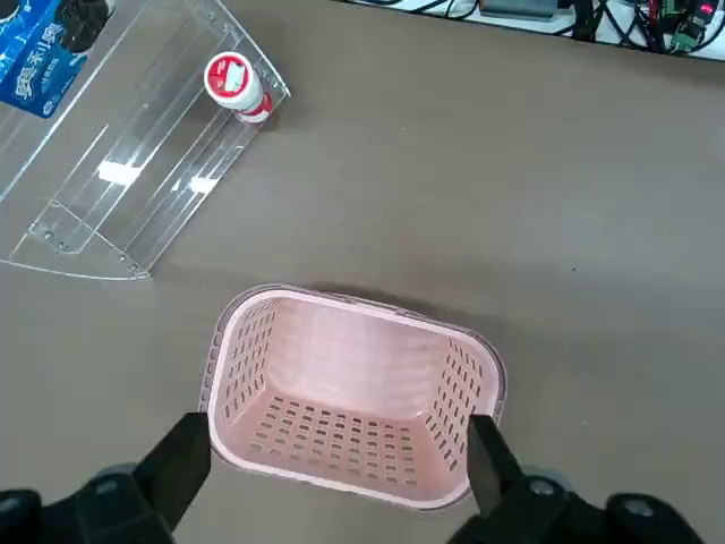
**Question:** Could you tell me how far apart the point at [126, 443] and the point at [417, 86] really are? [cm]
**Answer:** 64.7 centimeters.

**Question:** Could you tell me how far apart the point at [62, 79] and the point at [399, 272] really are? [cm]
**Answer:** 41.8 centimeters.

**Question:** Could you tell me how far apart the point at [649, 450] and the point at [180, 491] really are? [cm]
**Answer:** 71.8 centimeters.

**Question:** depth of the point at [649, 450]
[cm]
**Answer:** 63.1 centimeters.

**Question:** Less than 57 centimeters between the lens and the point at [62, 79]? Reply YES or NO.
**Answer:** YES.

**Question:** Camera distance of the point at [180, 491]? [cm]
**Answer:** 11.8 centimeters.

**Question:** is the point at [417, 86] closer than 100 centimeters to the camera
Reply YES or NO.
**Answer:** YES.

